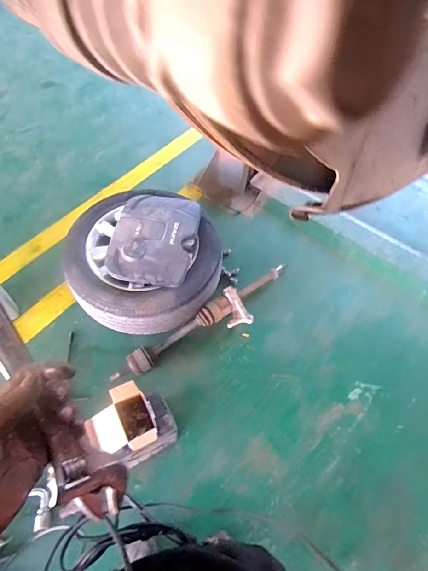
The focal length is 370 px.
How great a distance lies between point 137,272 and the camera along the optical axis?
56.00 inches

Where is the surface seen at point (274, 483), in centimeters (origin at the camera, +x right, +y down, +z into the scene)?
(21.8, 70.7, 130.8)

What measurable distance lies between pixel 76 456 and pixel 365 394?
4.565 ft

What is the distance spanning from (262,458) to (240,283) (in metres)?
0.745

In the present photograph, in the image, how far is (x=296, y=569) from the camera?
46.58 inches

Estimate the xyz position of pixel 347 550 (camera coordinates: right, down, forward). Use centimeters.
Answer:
(44.1, 87.3, 120.6)

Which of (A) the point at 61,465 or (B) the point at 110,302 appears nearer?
(A) the point at 61,465

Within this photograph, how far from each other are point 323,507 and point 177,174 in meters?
1.700

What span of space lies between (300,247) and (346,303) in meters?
0.369

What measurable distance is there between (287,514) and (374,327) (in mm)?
845

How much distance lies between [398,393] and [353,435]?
0.274 metres

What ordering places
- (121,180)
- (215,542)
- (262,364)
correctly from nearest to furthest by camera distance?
(215,542), (262,364), (121,180)

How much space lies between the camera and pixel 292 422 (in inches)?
55.56

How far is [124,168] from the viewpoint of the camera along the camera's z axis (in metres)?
2.222

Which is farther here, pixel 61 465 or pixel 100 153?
pixel 100 153

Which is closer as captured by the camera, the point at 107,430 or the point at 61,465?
the point at 61,465

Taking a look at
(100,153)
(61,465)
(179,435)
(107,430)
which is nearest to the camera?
(61,465)

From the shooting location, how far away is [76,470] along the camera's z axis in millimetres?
355

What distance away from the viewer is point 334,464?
1350mm

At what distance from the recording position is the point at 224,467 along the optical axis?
1.331 m

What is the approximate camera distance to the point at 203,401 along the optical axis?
1.445 metres

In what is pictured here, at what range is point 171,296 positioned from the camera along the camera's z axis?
143.3 centimetres

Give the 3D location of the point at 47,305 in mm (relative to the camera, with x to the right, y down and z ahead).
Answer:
(-716, 86, 1574)
